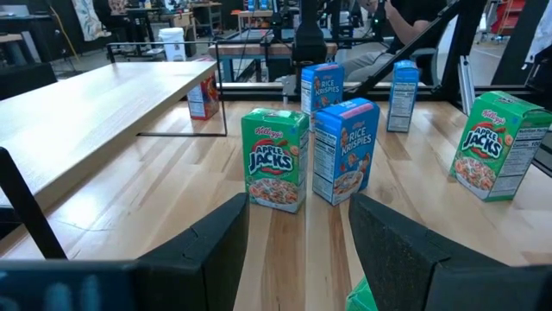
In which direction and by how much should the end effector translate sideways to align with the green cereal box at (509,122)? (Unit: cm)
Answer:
Right 26.0 centimetres
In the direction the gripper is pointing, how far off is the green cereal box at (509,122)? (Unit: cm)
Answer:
Roughly 22.3 centimetres
